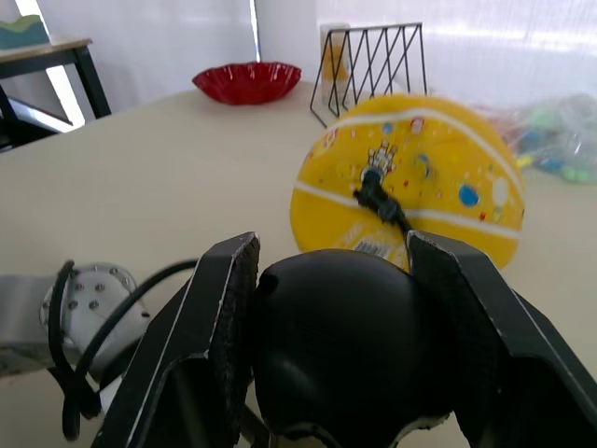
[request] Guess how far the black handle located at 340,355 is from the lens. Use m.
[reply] The camera is 0.064 m from the black handle located at 340,355.
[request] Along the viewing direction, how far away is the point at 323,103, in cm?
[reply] Looks like 73.3 cm.
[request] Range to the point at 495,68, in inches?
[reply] Roughly 26.6 in from the viewpoint.
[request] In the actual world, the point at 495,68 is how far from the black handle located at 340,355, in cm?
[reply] Roughly 77.7 cm in a straight line.
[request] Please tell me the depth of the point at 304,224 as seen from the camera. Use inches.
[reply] It's 10.8 in away.
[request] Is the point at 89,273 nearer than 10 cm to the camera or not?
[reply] no
